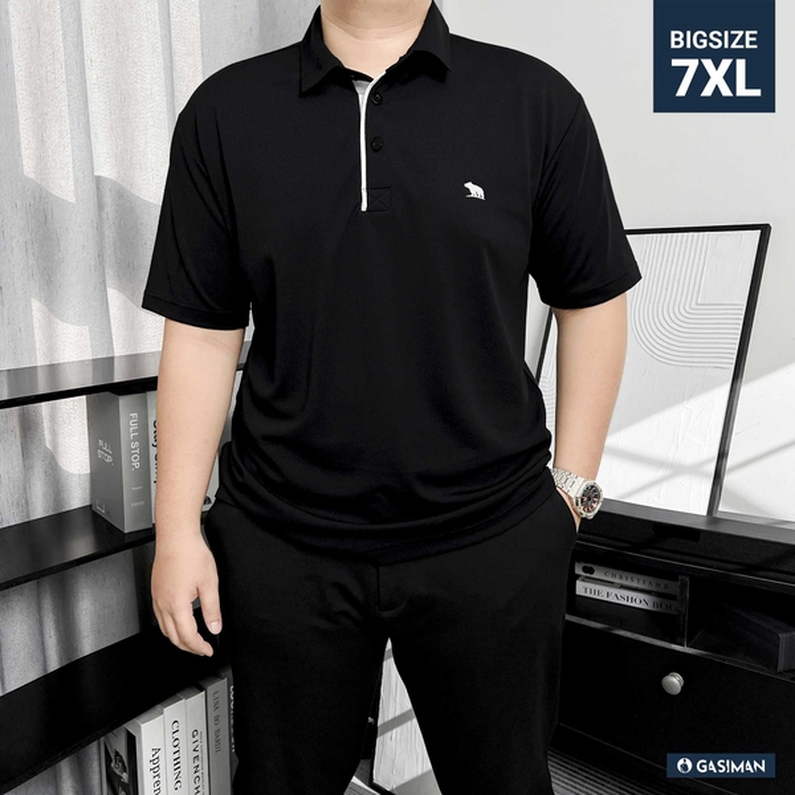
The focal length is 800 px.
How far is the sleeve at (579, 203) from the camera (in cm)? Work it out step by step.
Edges: (577, 100), (634, 286)
Physical size ≈ 24.7 cm
Apparent size = √((634 − 577)² + (286 − 100)²) = 195 px
Depth = focal length × physical size / apparent size = 800 × 24.7 / 195 = 101.3 cm
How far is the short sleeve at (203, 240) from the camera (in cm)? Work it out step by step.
Edges: (213, 124), (177, 323)
Physical size ≈ 25.7 cm
Apparent size = √((213 − 177)² + (323 − 124)²) = 202 px
Depth = focal length × physical size / apparent size = 800 × 25.7 / 202 = 101.8 cm
